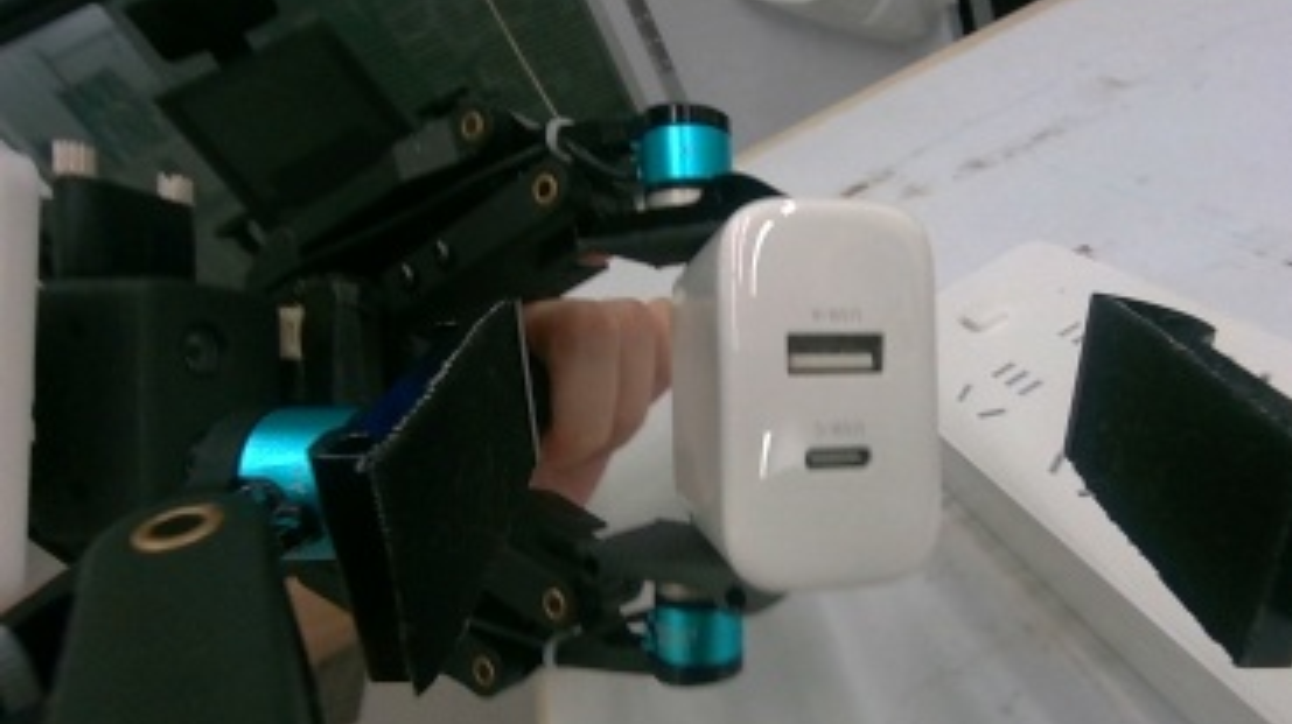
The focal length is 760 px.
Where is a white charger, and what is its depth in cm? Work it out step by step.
Pixel: (807, 351)
Opposite edges: (797, 199), (811, 584)
Apparent size = √((811 - 797)² + (584 - 199)²) = 385 px
True size ≈ 4.5 cm
Depth = focal length × true size / apparent size = 760 × 4.5 / 385 = 8.9 cm
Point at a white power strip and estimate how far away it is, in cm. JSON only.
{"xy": [1276, 715], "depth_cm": 13.6}
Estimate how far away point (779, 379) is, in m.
0.09
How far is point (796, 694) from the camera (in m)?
0.21
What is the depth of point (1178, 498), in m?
0.09
